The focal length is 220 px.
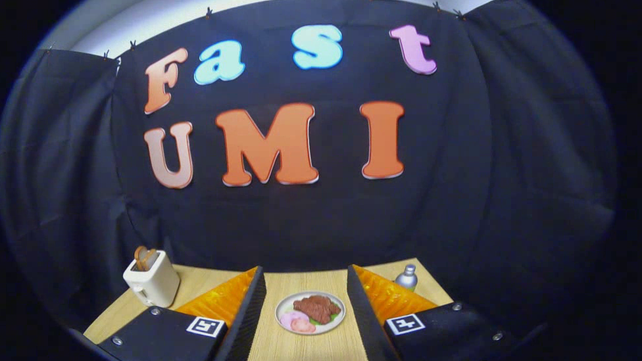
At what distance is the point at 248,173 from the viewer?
0.723 meters

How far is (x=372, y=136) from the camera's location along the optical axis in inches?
26.66

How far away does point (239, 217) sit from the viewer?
77.1 cm

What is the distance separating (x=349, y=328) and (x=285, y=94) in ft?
2.678

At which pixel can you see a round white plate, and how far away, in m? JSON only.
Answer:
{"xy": [310, 312], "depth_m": 0.483}

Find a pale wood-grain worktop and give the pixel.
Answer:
[287, 356]

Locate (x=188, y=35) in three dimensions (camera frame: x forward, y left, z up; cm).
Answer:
(56.8, 54.1, 70.7)

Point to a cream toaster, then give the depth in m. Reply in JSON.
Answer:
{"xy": [151, 278], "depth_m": 0.414}

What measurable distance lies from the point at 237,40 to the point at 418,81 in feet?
2.190

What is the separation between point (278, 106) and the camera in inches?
25.86

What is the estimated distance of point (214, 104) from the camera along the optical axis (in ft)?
2.156

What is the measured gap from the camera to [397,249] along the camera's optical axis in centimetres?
80.7

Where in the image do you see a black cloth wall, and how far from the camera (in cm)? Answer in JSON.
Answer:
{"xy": [307, 218], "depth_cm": 76.3}

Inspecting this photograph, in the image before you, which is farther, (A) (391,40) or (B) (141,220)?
(B) (141,220)

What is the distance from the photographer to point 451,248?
30.81 inches

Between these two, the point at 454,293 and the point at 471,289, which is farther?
the point at 454,293

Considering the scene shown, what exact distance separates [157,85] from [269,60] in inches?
20.30

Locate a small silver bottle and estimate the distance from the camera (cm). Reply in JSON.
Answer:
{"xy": [406, 277], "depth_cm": 43.5}

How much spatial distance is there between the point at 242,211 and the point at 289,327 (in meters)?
0.504

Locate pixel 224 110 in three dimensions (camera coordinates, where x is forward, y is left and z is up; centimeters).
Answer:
(66.3, 33.2, 28.1)

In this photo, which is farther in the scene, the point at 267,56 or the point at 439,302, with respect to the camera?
the point at 267,56

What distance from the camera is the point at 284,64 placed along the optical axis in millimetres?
616
